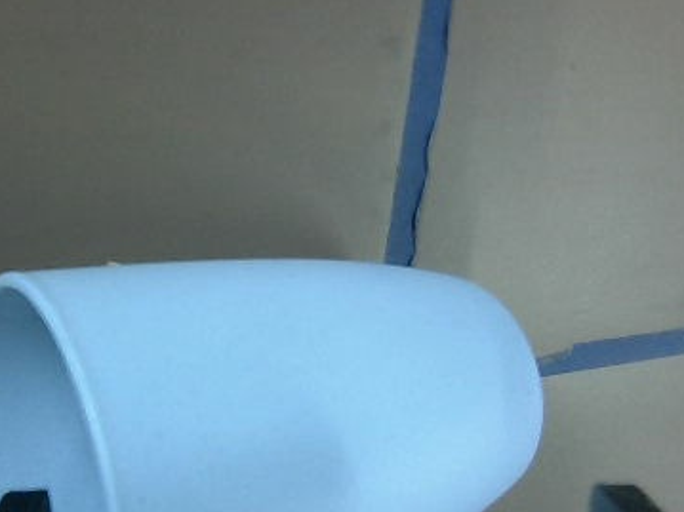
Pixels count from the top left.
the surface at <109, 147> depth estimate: 7.3 in.
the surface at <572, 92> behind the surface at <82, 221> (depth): 2.5 in.
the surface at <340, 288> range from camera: 6.8 in.
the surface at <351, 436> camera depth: 6.0 in.
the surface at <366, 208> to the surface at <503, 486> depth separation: 1.3 in.
